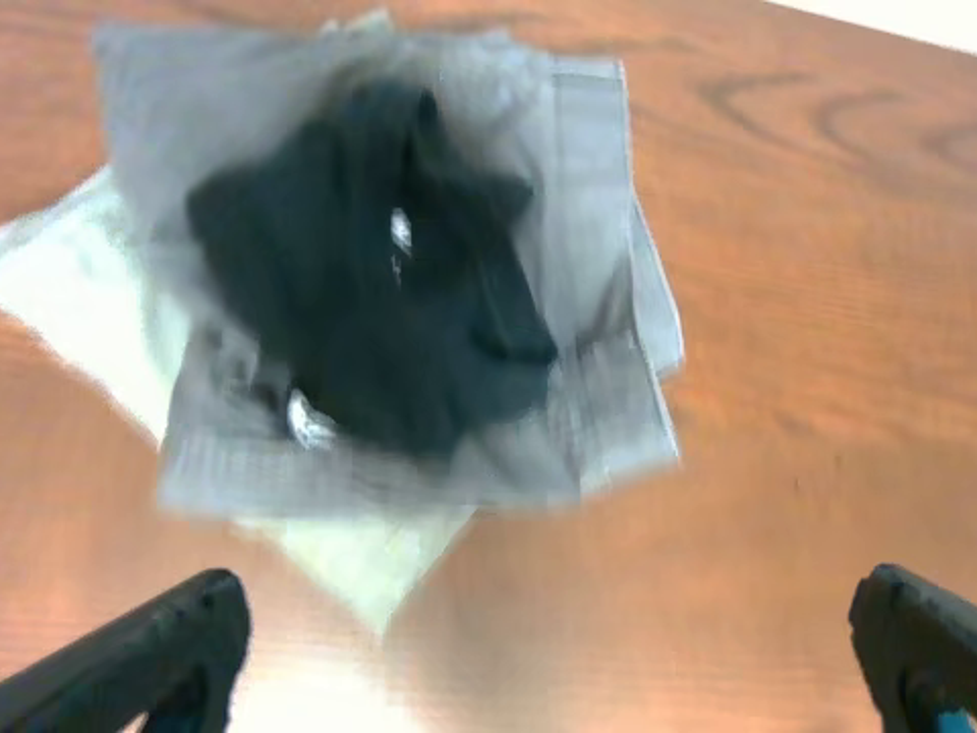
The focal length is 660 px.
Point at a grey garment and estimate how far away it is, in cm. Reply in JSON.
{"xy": [210, 90], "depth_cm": 30.7}
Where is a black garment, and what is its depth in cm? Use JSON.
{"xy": [418, 349], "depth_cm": 29.6}
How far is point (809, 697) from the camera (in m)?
0.401
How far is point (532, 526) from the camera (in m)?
0.383
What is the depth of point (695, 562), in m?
0.403
